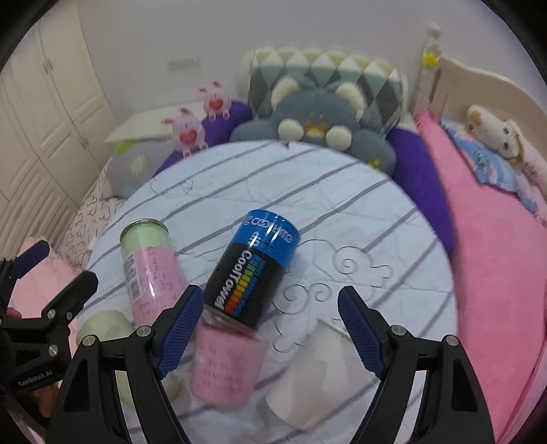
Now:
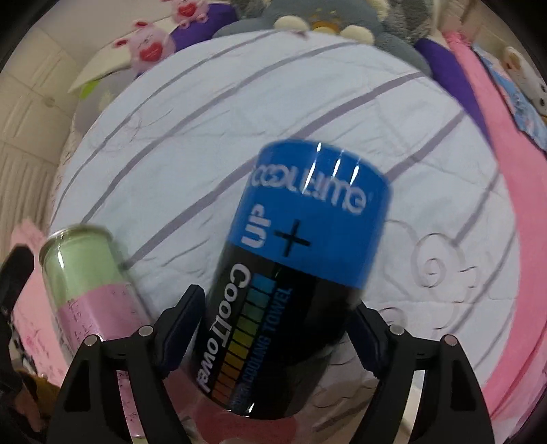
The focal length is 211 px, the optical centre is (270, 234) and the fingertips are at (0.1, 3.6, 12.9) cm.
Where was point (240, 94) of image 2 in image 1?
[248, 180]
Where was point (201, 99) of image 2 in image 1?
[227, 180]
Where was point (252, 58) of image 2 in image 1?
[256, 161]
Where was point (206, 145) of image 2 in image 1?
[229, 204]
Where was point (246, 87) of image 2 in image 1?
[251, 177]
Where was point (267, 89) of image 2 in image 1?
[262, 179]
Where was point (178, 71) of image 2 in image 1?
[214, 161]
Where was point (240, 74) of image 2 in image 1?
[249, 170]
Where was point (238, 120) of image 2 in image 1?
[245, 193]
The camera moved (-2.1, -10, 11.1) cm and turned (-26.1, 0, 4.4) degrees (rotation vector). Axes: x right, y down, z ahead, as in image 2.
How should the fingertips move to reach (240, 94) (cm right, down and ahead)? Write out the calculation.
Match in image 1: (248, 180)
Lens distortion: too large to triangulate
Estimated depth ≈ 13.7 cm
Right of the camera ≈ -2.3 cm
Down from the camera ≈ -10.9 cm
From the fingertips = (right, down, depth) - fingertips = (-2.3, -10.9, 13.7) - (0.1, 3.6, 12.9) = (-2.4, -14.5, 0.8) cm
If I closed now, would that point be between the fingertips? no
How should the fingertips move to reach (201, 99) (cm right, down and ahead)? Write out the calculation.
Match in image 1: (227, 180)
Lens distortion: too large to triangulate
Estimated depth ≈ 14.0 cm
Right of the camera ≈ -5.6 cm
Down from the camera ≈ -11.0 cm
From the fingertips = (right, down, depth) - fingertips = (-5.6, -11.0, 14.0) - (0.1, 3.6, 12.9) = (-5.7, -14.6, 1.1) cm
If I closed now, would that point be between the fingertips? no
